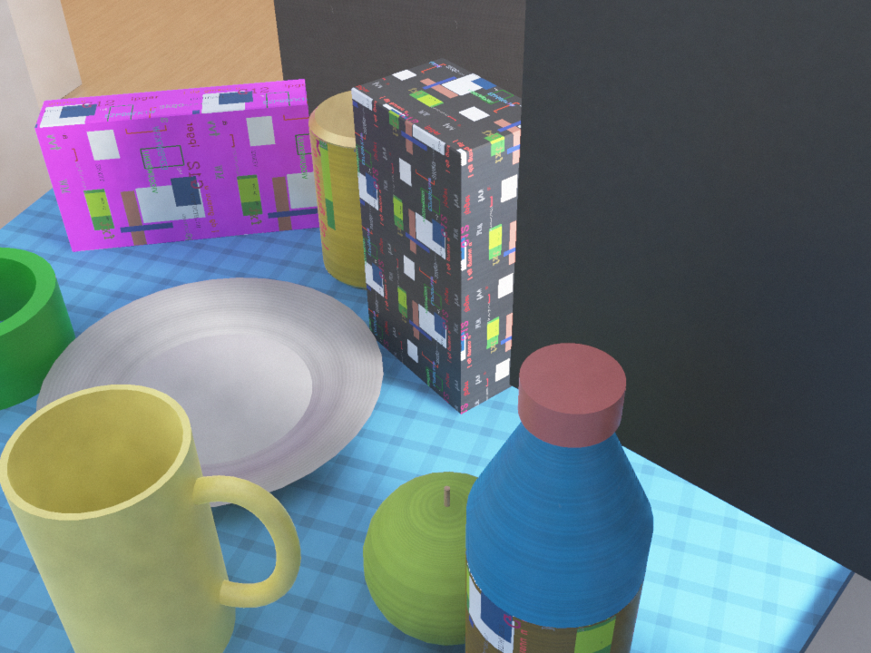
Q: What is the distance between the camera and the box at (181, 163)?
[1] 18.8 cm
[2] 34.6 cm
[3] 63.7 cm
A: 3
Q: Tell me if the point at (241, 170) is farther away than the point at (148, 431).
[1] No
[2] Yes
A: 2
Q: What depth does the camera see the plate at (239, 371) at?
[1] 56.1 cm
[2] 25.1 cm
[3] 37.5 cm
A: 1
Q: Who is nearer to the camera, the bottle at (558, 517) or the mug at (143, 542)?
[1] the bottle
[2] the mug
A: 1
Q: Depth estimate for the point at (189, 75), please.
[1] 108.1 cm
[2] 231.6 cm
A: 2
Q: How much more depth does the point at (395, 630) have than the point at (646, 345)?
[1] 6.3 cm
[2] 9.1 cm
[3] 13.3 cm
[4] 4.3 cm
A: 1
